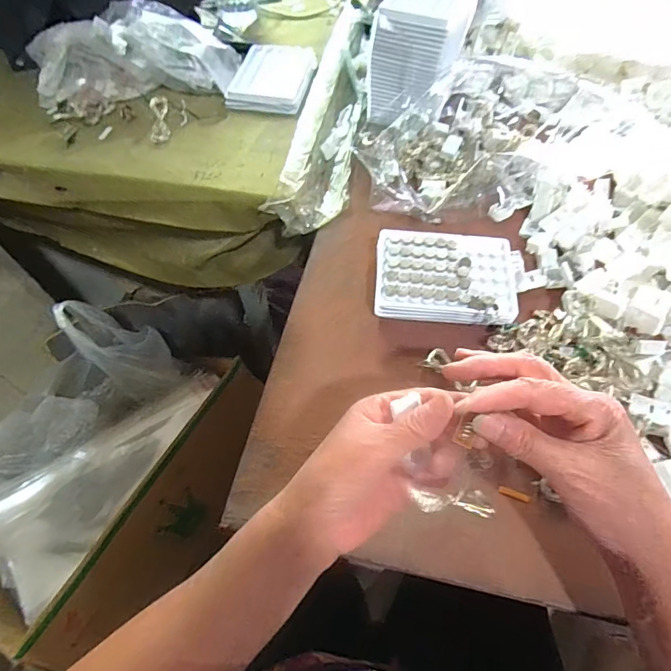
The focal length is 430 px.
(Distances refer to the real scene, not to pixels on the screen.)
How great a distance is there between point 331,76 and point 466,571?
64.8 centimetres

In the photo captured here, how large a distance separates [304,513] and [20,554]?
563mm

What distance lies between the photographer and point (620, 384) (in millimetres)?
350

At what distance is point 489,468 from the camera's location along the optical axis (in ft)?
1.123

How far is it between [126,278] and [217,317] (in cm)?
43.8

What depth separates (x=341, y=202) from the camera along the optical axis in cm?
50.8

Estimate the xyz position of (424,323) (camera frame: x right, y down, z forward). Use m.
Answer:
(0.087, -0.011, 0.418)

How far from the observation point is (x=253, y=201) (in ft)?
1.529

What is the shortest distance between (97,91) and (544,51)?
0.620 meters

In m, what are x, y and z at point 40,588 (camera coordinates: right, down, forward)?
(-0.391, 0.336, 0.568)

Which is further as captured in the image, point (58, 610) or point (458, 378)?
point (58, 610)

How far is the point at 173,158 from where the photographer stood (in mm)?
504

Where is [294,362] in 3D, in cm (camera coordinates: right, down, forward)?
(-3.8, 2.4, 39.0)

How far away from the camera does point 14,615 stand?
54.5cm

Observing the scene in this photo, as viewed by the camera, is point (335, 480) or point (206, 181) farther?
point (206, 181)

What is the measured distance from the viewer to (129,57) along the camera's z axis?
55.4 cm

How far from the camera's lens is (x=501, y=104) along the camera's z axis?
61.3 cm

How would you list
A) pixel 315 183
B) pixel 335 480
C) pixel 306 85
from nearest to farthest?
pixel 335 480 → pixel 315 183 → pixel 306 85

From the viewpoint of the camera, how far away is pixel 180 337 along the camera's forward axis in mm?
873

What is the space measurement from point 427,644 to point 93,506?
0.501 meters

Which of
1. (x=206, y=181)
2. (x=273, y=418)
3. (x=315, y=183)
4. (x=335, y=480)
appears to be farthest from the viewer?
(x=315, y=183)

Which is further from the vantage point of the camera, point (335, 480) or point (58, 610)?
point (58, 610)

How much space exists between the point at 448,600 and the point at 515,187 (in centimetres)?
50.9
